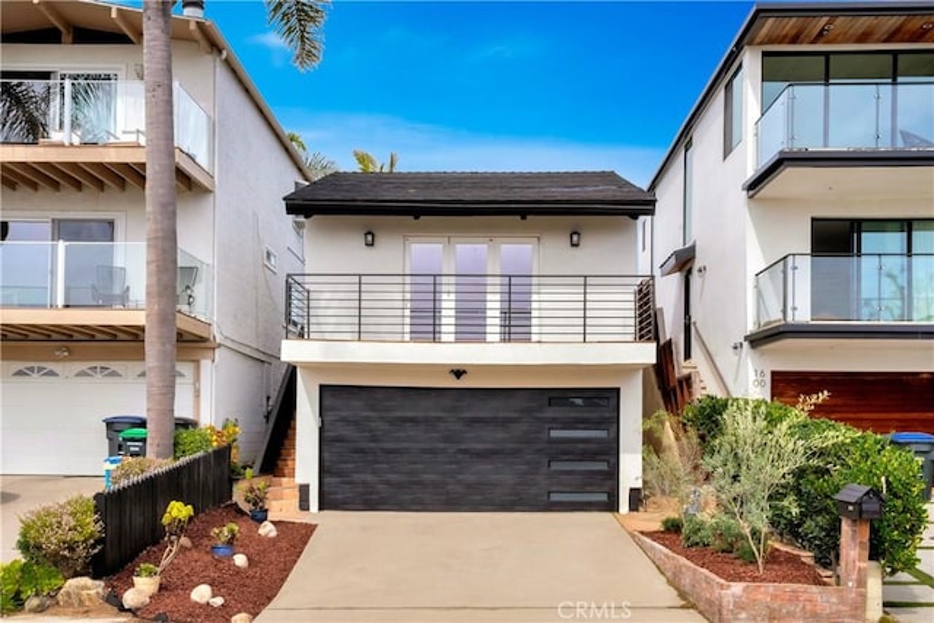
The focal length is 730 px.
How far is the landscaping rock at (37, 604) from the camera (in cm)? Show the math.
Endpoints: (23, 604), (54, 604)
Physical span ≈ 29.1 cm
Span in the image = 54 − 23 = 31 px
Depth = focal length × physical span / span in the image = 730 × 29.1 / 31 = 685.3 cm
